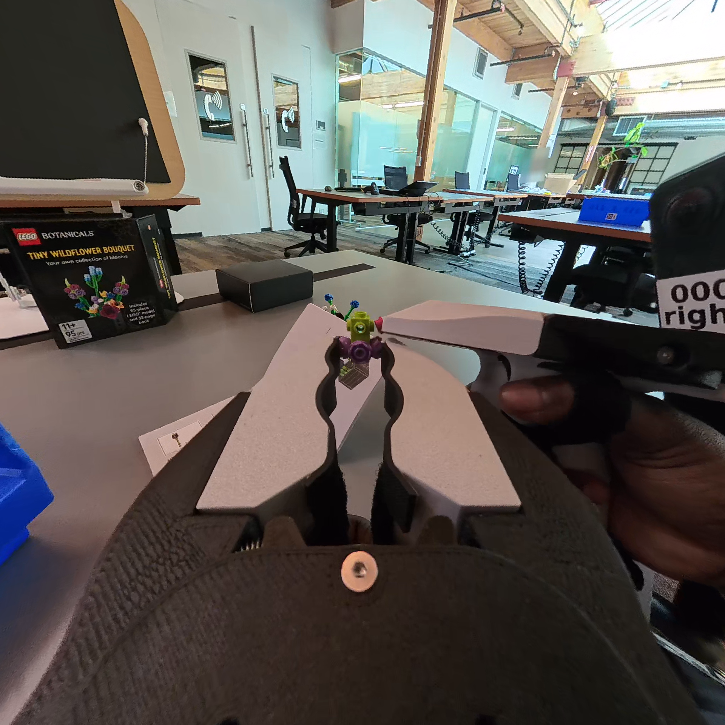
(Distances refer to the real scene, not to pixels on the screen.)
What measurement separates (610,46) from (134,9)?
6.348 metres

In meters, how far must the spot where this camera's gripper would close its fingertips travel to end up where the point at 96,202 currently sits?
1.743

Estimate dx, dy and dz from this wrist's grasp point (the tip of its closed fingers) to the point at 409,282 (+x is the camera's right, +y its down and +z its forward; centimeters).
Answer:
(10.2, -16.5, 51.9)

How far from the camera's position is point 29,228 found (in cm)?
29.6

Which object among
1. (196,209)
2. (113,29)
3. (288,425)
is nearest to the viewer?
(288,425)

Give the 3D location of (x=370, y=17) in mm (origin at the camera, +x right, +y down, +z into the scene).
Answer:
(112, -4535, 4003)

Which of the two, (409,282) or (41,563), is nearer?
(41,563)

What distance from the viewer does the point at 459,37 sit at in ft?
16.166

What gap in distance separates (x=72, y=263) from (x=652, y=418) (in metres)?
0.488

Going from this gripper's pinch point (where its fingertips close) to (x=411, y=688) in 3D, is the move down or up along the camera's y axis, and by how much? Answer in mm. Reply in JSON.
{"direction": "down", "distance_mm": 51}

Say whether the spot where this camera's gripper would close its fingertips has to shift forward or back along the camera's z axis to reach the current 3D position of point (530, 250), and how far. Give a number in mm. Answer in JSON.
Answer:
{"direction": "forward", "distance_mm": 4083}

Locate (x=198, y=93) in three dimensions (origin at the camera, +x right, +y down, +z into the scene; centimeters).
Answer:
(-197.1, -323.6, 366.3)

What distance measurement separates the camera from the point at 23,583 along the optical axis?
15.7 cm

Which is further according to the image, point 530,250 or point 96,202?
point 530,250

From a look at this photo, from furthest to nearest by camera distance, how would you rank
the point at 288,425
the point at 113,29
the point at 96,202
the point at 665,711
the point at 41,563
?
the point at 96,202, the point at 113,29, the point at 41,563, the point at 288,425, the point at 665,711

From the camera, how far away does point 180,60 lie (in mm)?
3438

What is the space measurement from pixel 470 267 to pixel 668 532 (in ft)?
12.997

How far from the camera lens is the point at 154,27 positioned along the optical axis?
320.4cm

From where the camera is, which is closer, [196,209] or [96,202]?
[96,202]

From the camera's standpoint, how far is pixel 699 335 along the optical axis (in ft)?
0.309

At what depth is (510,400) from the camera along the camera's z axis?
116mm

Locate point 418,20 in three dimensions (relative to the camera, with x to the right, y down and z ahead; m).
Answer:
(0.815, -4.942, 4.392)

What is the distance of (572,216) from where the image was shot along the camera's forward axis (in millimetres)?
1761

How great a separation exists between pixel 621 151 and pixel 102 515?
6993 mm

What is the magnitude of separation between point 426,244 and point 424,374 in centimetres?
436.6

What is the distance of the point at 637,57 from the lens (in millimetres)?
4444

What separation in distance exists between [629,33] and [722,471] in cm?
747.4
